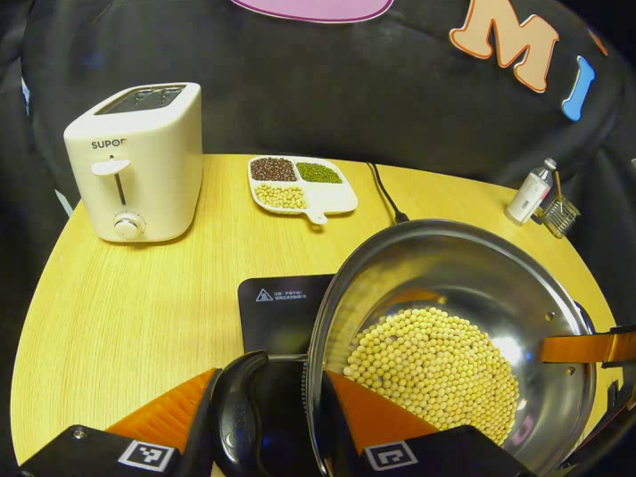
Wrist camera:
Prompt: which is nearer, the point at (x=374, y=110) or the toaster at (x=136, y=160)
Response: Looks like the toaster at (x=136, y=160).

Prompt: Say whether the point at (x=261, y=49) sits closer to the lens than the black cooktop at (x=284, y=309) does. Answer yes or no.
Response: No.

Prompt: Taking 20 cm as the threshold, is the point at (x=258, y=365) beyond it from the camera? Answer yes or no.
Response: No.

